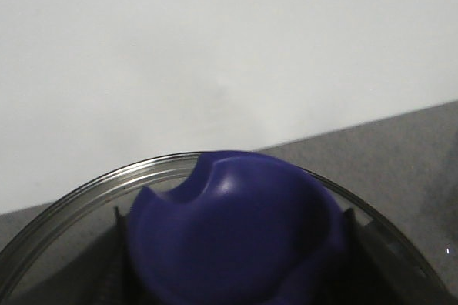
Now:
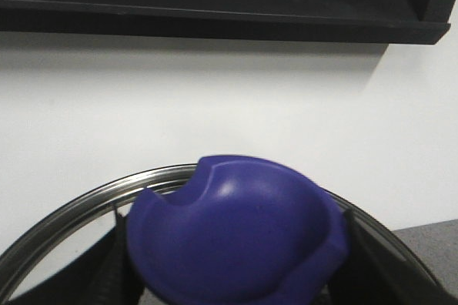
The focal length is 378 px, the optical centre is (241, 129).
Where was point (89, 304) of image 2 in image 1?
on the gripper
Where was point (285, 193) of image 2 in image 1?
moved
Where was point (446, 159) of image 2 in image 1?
[400, 45]
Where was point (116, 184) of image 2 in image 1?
moved
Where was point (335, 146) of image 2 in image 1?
[276, 32]
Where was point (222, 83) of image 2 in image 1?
out of view
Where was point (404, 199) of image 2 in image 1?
[354, 94]
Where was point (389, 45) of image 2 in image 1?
out of view
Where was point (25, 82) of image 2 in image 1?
out of view
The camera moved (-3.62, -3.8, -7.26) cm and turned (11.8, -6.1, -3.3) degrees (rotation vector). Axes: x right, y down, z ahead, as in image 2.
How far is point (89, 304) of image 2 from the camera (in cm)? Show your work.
Match in image 1: it moves with the camera, so can't triangulate
Estimated depth ≈ 6.9 cm
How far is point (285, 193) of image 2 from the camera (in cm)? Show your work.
Match in image 1: it moved, so can't triangulate
Estimated depth ≈ 12.1 cm
